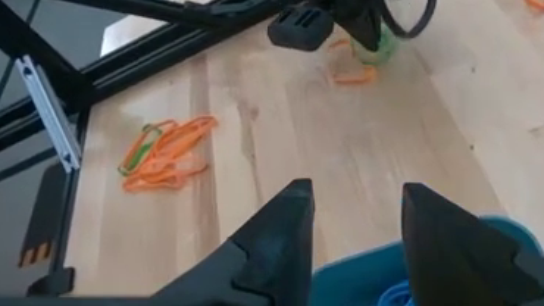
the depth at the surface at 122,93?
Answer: 667 millimeters
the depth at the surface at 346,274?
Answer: 319 millimeters
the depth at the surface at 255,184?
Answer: 467 millimeters
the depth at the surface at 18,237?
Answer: 1971 millimeters
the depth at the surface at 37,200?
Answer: 2051 millimeters
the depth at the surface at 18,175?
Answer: 2236 millimeters
